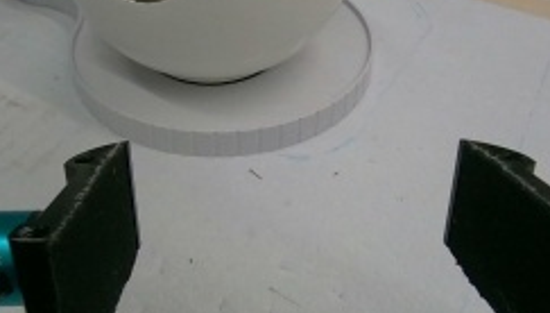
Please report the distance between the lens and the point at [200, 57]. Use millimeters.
212 millimeters.
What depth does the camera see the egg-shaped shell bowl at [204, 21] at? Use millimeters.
195 millimeters.
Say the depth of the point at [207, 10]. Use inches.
7.5 inches.
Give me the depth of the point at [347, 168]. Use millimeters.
228 millimeters.
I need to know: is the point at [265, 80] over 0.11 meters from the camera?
Yes.
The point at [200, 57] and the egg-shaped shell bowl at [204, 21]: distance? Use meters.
0.020 meters.
